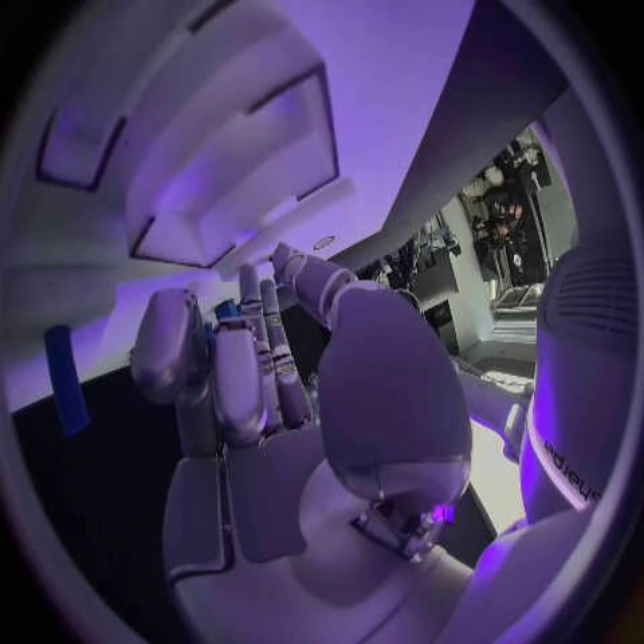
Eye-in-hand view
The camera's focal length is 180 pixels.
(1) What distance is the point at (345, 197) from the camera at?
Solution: around 0.118 m
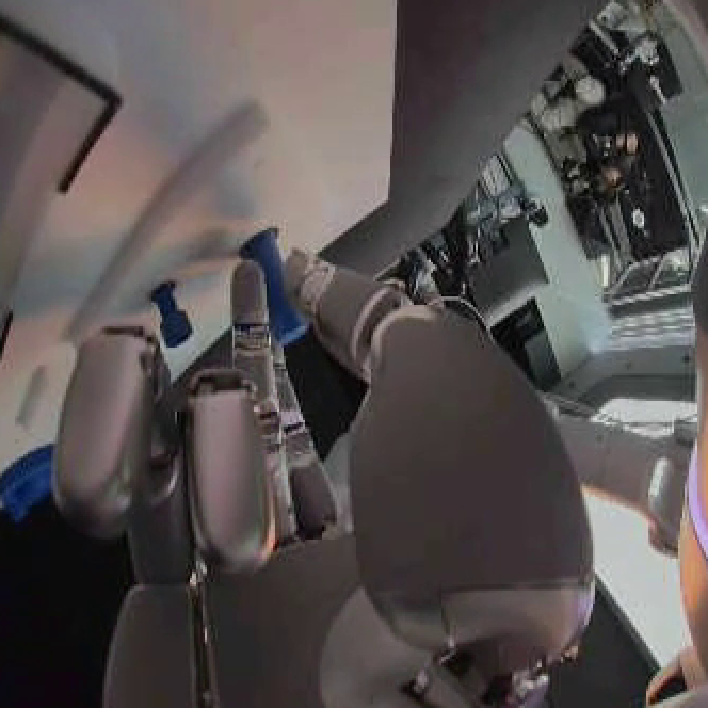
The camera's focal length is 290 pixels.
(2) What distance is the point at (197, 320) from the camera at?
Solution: around 0.174 m
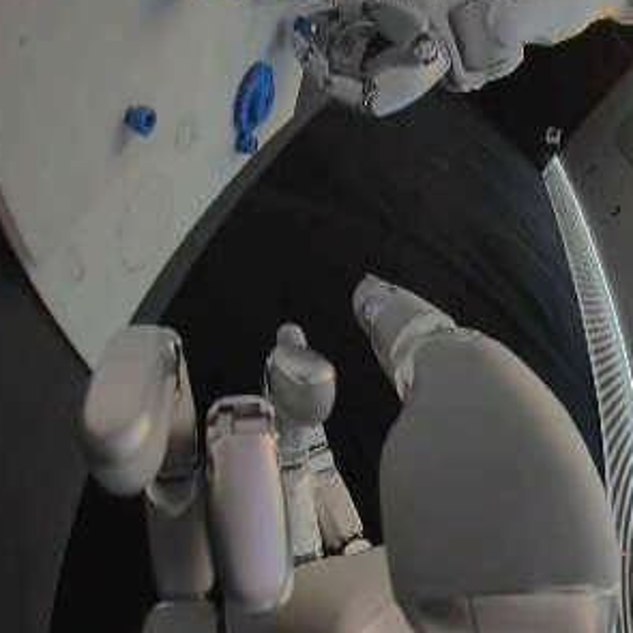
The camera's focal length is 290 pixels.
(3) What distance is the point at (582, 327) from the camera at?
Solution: around 1.483 m
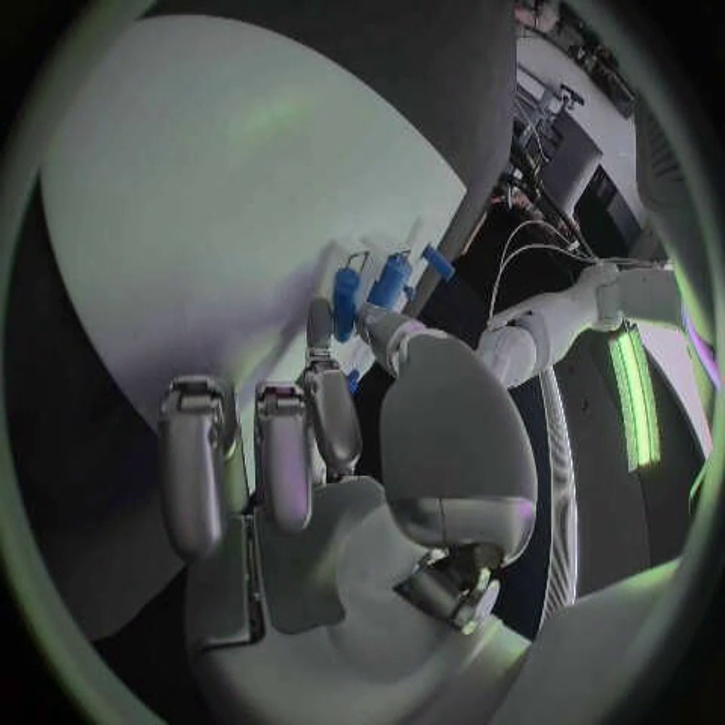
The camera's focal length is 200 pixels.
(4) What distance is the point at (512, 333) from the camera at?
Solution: around 0.282 m
